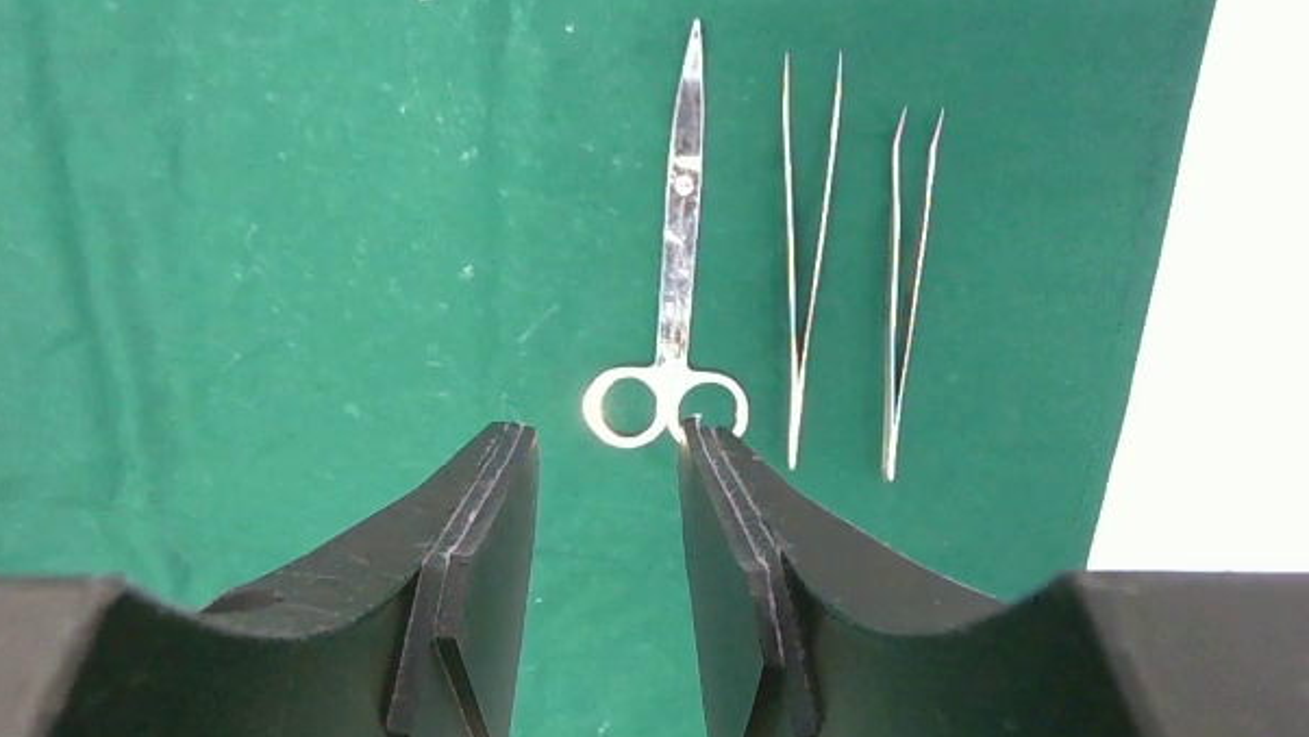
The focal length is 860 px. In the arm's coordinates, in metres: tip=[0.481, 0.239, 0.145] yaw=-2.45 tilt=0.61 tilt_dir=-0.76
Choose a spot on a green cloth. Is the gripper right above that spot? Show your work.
Green cloth: at (296, 88)
Where the gripper would land: (632, 274)
Gap right in the image: about -0.105 m
Gap up in the image: about 0.058 m
Image right, in the arm's axes = (cos(yaw), sin(yaw)) = (cos(-2.45), sin(-2.45)) = (-0.770, -0.638)
Image up, in the arm's axes = (-sin(yaw), cos(yaw)) = (0.638, -0.770)
Move = gap right * image right + gap up * image up = -0.105 * (-0.770, -0.638) + 0.058 * (0.638, -0.770) = (0.118, 0.022) m
New position = tip + move = (0.481, 0.239) + (0.118, 0.022) = (0.599, 0.261) m
Distance to move = sqrt(0.118^2 + 0.022^2) = 0.120 m
Lined up (within 0.02 m)? 0.120 >= 0.02, so no
